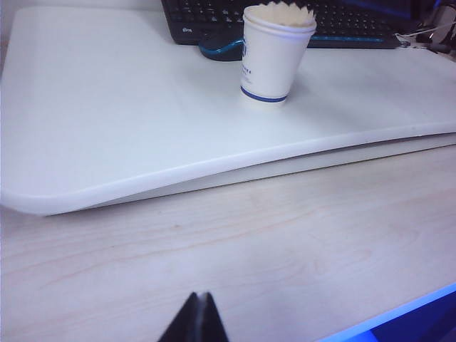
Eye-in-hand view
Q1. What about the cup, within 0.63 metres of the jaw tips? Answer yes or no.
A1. yes

